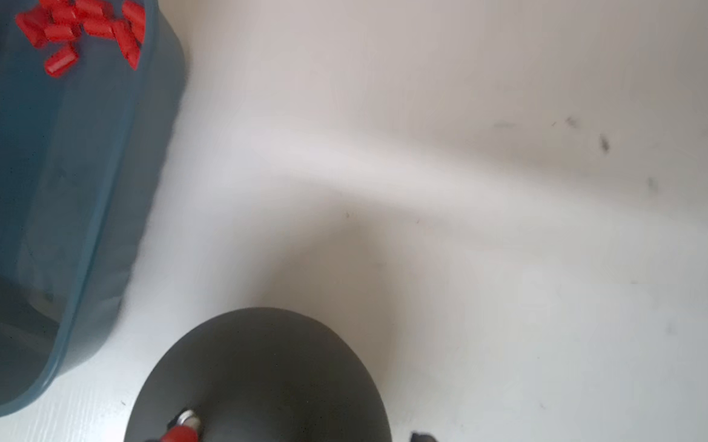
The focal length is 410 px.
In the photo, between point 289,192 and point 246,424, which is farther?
point 289,192

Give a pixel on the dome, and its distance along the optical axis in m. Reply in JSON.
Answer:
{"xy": [349, 381], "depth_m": 0.166}

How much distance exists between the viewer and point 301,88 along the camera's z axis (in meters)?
0.26

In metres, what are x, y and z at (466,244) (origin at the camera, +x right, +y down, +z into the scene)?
(0.061, 0.013, 0.248)

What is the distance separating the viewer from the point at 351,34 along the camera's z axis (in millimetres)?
259

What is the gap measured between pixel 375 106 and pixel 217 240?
0.12 metres

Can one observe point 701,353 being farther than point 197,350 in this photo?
Yes

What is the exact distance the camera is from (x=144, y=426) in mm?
149

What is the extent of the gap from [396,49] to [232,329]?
18.4cm

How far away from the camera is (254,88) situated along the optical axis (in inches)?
10.13

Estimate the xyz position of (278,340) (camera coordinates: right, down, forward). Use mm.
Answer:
(-31, 45, 161)

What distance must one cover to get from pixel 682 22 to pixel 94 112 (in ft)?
1.15

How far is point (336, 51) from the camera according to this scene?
0.26 metres

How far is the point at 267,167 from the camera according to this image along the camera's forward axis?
253 millimetres

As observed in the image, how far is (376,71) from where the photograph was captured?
257 mm

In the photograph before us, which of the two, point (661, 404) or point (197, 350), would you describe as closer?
point (197, 350)

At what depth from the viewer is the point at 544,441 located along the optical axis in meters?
0.24

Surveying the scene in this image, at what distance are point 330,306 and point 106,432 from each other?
0.17m
